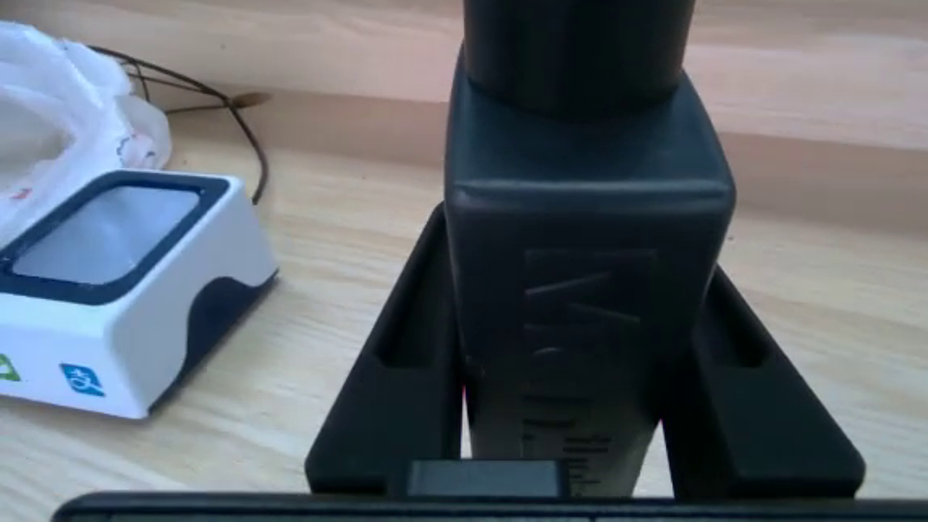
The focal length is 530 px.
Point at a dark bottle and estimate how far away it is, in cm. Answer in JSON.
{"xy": [590, 193], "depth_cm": 6.2}
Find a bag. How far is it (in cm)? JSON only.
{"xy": [70, 99], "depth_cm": 45.3}
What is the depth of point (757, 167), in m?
0.42
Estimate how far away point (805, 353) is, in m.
0.27
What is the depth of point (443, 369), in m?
0.08
